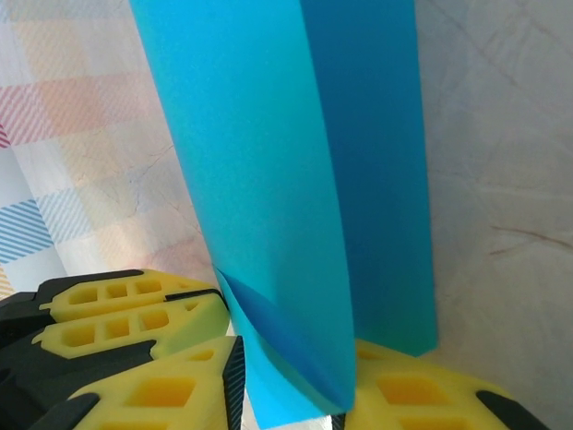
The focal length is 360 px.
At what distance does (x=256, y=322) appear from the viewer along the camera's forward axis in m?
0.11

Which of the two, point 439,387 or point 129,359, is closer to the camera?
point 439,387

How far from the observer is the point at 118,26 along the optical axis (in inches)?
5.39

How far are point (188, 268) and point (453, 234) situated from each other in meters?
0.13

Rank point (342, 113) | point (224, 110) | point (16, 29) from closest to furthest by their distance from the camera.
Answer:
point (342, 113) < point (224, 110) < point (16, 29)

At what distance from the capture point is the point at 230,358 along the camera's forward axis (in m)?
0.08

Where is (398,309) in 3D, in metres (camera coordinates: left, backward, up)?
(-0.024, -0.079, -0.021)

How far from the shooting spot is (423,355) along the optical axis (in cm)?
8.5

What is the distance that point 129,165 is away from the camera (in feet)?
0.60

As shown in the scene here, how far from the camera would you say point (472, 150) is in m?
0.06

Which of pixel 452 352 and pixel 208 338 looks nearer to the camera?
pixel 452 352

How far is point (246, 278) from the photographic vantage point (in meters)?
0.11

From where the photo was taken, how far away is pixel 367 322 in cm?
8.2

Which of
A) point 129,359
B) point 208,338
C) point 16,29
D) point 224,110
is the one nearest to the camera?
point 224,110

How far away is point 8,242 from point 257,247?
0.65 meters

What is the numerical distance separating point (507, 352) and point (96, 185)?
9.91 inches

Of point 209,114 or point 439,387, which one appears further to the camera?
point 209,114

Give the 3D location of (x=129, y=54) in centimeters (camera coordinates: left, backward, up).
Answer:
(6.1, -13.9, 6.2)

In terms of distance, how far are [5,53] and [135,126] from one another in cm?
25.4

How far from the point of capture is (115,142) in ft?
0.61

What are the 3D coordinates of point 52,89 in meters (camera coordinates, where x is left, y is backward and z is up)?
(0.158, -0.239, 0.085)

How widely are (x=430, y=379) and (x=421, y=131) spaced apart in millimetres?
46

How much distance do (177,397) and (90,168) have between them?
213mm
